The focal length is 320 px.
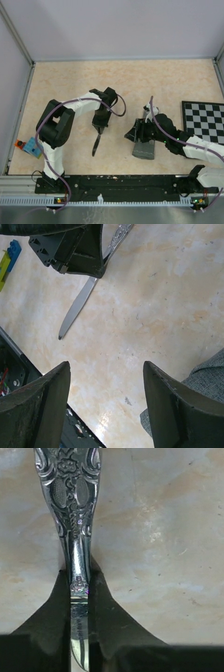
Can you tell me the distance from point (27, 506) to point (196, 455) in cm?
6.0

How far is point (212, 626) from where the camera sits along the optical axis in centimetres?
19.8

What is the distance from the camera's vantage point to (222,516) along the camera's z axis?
0.12m

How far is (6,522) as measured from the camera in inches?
4.65

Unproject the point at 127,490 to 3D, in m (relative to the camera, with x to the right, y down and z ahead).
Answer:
(0.005, -0.024, 0.108)

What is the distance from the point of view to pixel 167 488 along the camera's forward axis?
0.355ft

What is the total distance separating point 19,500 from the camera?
109mm

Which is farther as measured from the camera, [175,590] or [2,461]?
[175,590]

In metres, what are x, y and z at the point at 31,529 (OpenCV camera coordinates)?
(-0.031, -0.012, 0.121)

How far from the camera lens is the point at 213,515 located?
0.12 meters

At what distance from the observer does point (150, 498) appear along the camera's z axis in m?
0.11

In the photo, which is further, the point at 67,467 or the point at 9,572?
the point at 9,572

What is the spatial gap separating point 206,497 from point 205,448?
0.02 metres

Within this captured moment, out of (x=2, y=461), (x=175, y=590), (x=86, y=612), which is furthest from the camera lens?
(x=175, y=590)

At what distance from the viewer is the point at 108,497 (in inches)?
4.33

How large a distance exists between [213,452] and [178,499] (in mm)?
21

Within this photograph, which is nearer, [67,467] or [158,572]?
[67,467]

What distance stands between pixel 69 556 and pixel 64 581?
0.01 meters

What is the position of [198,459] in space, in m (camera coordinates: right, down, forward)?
(0.027, -0.031, 0.099)

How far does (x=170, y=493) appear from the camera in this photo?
11.0 cm

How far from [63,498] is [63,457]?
1.6 centimetres

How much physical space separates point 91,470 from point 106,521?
0.086 feet

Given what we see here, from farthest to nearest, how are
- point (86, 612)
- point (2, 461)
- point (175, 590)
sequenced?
point (175, 590) > point (86, 612) > point (2, 461)
